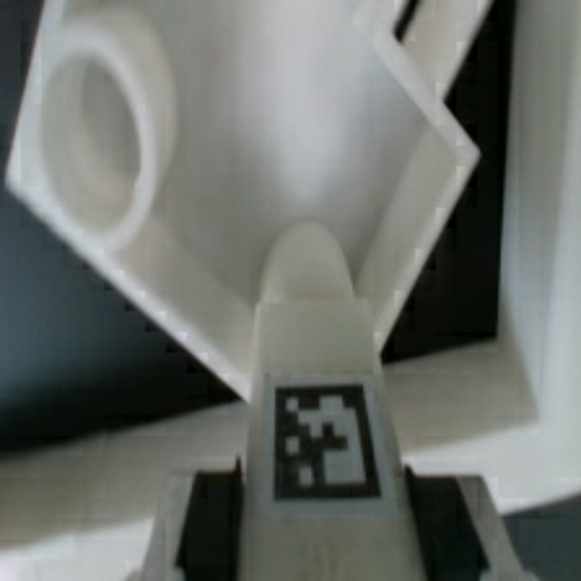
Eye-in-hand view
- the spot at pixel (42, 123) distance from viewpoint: 10.8cm.
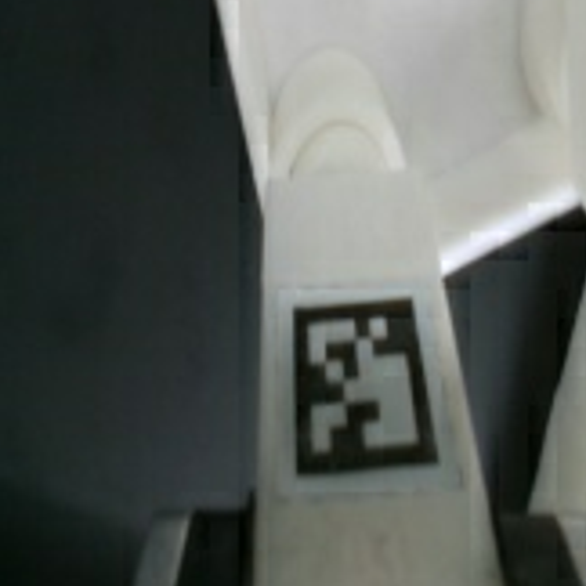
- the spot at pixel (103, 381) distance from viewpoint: 17.5cm.
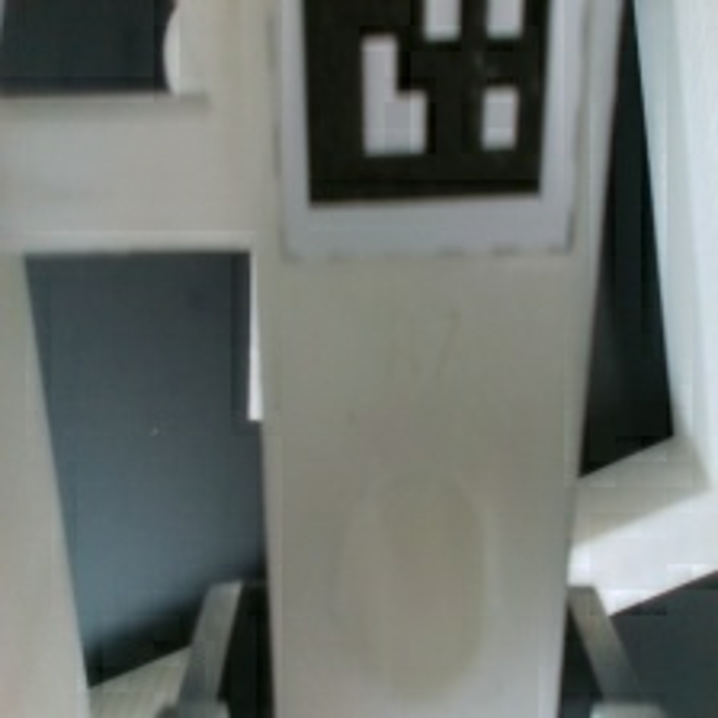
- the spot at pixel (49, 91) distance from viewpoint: 22.0cm.
